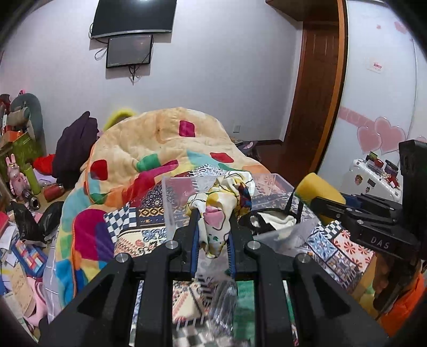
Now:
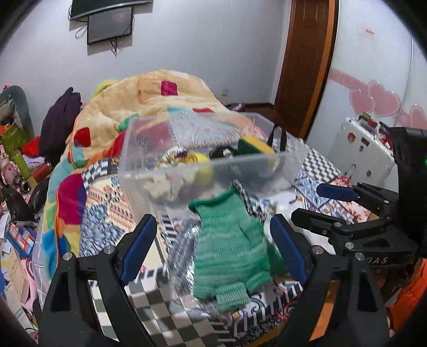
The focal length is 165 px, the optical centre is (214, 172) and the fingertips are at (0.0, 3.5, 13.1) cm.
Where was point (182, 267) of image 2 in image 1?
[220, 318]
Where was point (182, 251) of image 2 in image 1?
[220, 306]
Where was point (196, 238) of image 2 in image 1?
[232, 296]
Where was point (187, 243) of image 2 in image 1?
[224, 299]
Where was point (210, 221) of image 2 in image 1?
[245, 287]
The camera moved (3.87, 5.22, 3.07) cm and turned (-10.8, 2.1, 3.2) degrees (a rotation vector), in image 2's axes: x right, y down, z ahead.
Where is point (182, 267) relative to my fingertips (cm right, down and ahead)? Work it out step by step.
Same point in image 1: (220, 318)
Lens distortion: too large to triangulate
Depth by eye ≈ 12.5 cm
Right of the camera ≈ -2.8 cm
Down from the camera ≈ 8.3 cm
From the fingertips = (right, down, depth) - fingertips = (-2.8, 8.3, 12.5) - (0.0, 3.5, 13.1) = (-2.8, 4.8, -0.6) cm
Would closing now pinch that exact spot? no
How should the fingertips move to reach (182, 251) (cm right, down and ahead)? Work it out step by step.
Same point in image 1: (220, 306)
Lens distortion: too large to triangulate
Depth by eye ≈ 13.7 cm
Right of the camera ≈ -3.0 cm
Down from the camera ≈ 7.2 cm
From the fingertips = (right, down, depth) - fingertips = (-3.0, 7.2, 13.7) - (0.0, 3.5, 13.1) = (-3.0, 3.7, 0.6) cm
Would closing now pinch that exact spot? no
